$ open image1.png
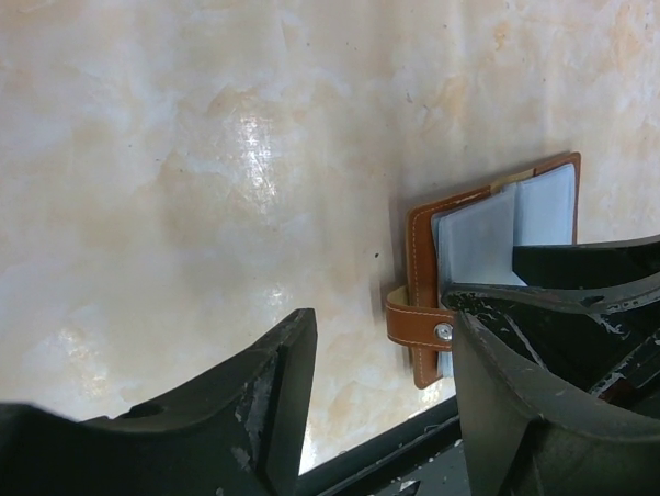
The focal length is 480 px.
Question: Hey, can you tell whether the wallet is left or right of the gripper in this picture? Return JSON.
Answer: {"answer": "right"}

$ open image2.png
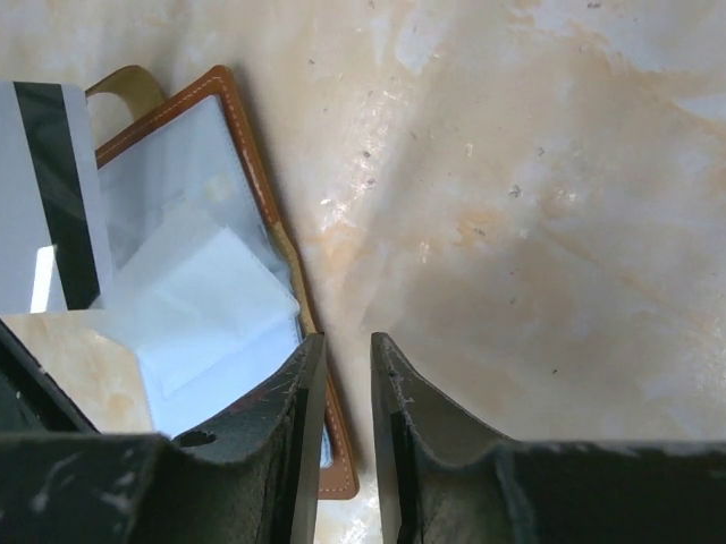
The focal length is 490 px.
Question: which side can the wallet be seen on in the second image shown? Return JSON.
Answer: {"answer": "left"}

